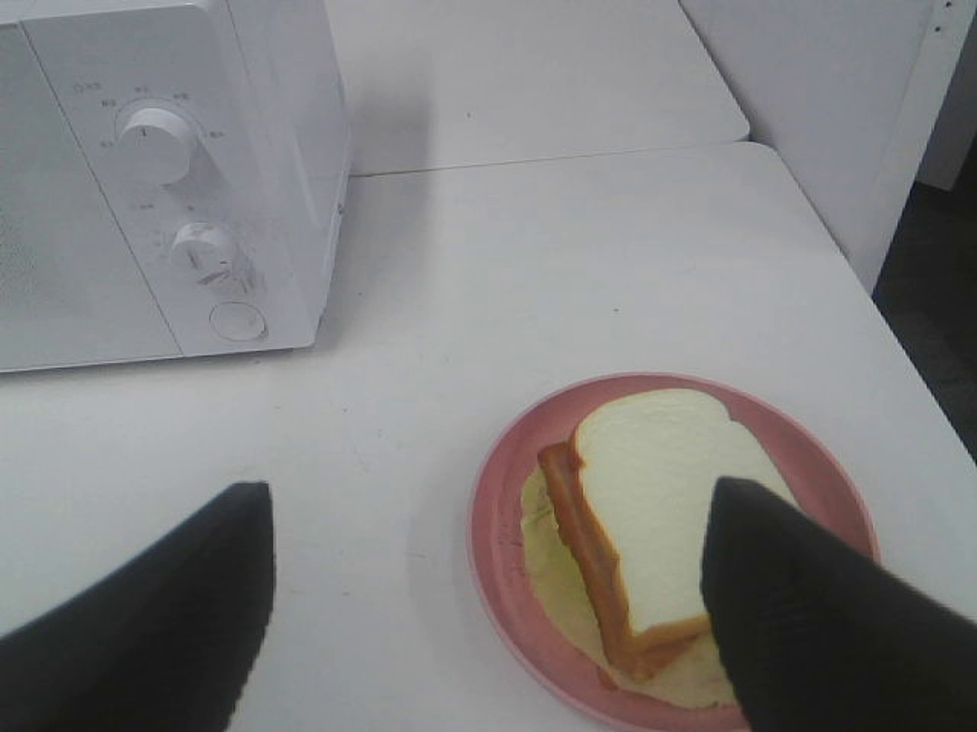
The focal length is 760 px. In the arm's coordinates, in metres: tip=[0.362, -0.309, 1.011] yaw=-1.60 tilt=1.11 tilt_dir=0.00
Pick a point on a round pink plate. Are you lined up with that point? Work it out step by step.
Round pink plate: pixel (484, 534)
Where the gripper would land if it went straight down: below the image
Offset right in the image ≈ -0.014 m
Offset up in the image ≈ 0.145 m
Image right, in the arm's axes = (cos(yaw), sin(yaw)) = (cos(-1.60), sin(-1.60)) = (-0.029, -1.000)
Image up, in the arm's axes = (-sin(yaw), cos(yaw)) = (1.000, -0.029)
Move = offset right × image right + offset up × image up = -0.014 × (-0.029, -1.000) + 0.145 × (1.000, -0.029) = (0.145, 0.010) m
Goal = tip + move = (0.362, -0.309) + (0.145, 0.010) = (0.507, -0.299) m
Length of the move = √(0.145² + 0.010²) = 0.145 m
Lined up (within 0.02 m)? 0.145 ≥ 0.02, so no
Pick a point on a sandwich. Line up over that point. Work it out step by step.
Sandwich: pixel (664, 511)
Where the gripper would land if it went straight down: below the image
Offset right in the image ≈ 0.078 m
Offset up in the image ≈ 0.134 m
Image right, in the arm's axes = (cos(yaw), sin(yaw)) = (cos(-1.60), sin(-1.60)) = (-0.029, -1.000)
Image up, in the arm's axes = (-sin(yaw), cos(yaw)) = (1.000, -0.029)
Move = offset right × image right + offset up × image up = 0.078 × (-0.029, -1.000) + 0.134 × (1.000, -0.029) = (0.132, -0.082) m
Goal = tip + move = (0.362, -0.309) + (0.132, -0.082) = (0.494, -0.391) m
Length of the move = √(0.132² + (-0.082)²) = 0.155 m
Lined up before the move (within 0.02 m)? 0.155 ≥ 0.02, so no
